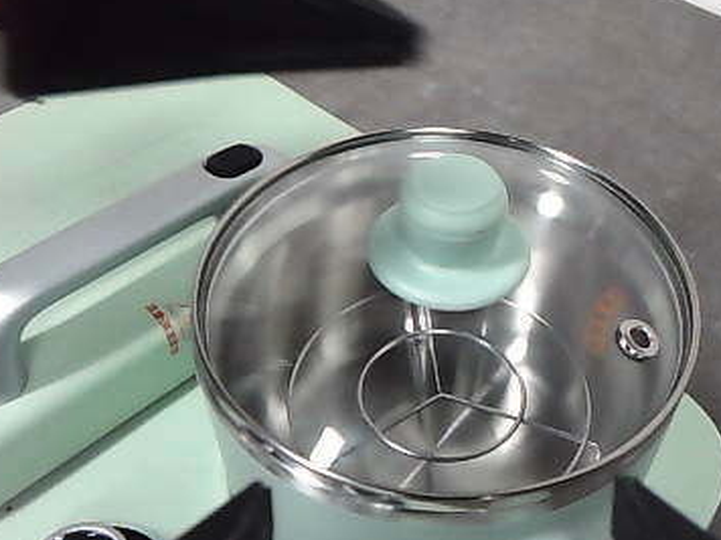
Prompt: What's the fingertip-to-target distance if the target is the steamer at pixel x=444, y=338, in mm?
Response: Looks like 206 millimeters.

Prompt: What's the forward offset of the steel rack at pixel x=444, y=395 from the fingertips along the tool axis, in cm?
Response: The steel rack at pixel x=444, y=395 is 18.4 centimeters ahead.

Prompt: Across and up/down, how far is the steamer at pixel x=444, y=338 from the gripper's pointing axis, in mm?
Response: It's 1 millimeter right and 63 millimeters down.

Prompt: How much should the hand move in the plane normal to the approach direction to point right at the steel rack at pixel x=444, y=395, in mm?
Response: Go 1 millimeter right and 79 millimeters down.

